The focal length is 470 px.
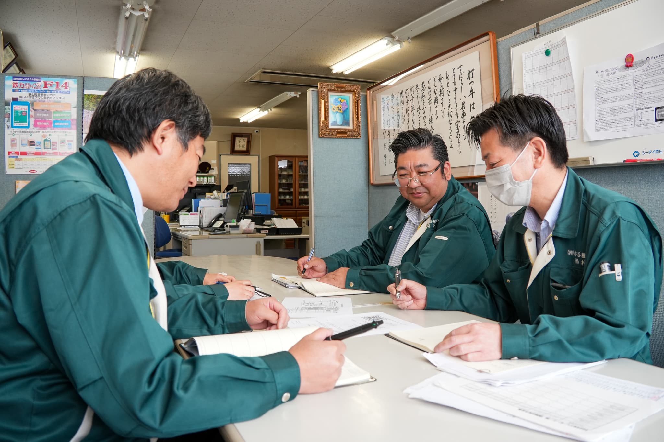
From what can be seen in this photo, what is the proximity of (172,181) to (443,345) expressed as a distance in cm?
68

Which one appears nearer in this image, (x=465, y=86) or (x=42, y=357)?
(x=42, y=357)

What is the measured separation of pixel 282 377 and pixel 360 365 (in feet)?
0.86

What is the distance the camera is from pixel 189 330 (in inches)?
48.3

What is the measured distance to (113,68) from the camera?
6254 mm

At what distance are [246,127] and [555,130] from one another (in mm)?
9761

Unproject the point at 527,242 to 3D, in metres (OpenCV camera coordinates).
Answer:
(0.59, 0.06, 1.41)

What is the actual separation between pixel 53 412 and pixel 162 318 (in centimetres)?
25

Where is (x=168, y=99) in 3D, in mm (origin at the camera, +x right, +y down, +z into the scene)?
(-328, -245, 941)

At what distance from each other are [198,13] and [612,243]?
14.4 feet

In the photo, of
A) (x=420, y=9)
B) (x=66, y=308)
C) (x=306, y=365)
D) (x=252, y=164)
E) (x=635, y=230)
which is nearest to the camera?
(x=66, y=308)

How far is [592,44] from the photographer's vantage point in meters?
1.85

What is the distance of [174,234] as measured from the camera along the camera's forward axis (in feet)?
17.9

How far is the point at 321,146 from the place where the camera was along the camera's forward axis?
11.4 feet

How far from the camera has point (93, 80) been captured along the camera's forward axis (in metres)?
2.92

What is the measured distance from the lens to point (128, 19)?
4.48 metres

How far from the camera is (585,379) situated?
2.95 ft

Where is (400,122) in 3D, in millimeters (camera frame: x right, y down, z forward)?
(486, -696, 3318)

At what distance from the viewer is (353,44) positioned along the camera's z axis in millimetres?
5332

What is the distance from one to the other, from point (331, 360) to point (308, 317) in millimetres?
561

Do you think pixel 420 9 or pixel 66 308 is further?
pixel 420 9

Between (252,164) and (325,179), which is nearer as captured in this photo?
(325,179)

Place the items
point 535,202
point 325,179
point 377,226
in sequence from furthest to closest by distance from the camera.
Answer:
1. point 325,179
2. point 377,226
3. point 535,202
